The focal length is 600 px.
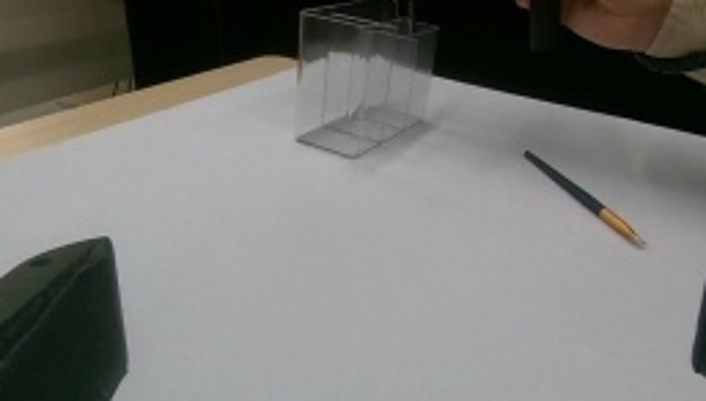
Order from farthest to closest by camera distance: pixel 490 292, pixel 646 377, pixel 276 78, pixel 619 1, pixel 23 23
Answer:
pixel 23 23
pixel 276 78
pixel 619 1
pixel 490 292
pixel 646 377

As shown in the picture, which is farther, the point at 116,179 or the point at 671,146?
the point at 671,146

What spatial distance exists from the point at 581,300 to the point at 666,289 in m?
0.06

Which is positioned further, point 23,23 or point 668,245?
point 23,23

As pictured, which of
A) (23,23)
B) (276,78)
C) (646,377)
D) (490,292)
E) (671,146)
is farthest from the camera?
(23,23)

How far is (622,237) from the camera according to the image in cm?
38.7

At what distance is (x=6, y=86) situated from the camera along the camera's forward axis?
1.55 metres

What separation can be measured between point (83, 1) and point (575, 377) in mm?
1743

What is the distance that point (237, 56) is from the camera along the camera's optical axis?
148.9 centimetres

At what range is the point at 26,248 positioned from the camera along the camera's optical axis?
0.31 metres

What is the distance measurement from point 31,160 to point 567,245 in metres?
0.36

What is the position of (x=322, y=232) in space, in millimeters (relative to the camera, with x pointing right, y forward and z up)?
(-18, 360, -19)

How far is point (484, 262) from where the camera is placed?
13.66 inches

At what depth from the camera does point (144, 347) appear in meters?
0.26

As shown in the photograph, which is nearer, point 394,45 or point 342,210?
point 342,210

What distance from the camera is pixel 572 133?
56.0 centimetres

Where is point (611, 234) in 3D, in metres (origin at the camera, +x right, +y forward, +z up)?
(0.169, 0.391, -0.023)

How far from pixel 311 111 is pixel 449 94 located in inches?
8.61

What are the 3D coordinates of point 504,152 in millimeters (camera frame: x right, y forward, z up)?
(126, 501, 40)

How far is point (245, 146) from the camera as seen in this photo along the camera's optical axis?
465 mm

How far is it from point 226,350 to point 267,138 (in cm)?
25.1

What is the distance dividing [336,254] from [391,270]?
3.3 centimetres

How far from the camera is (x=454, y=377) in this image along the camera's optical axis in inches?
10.17
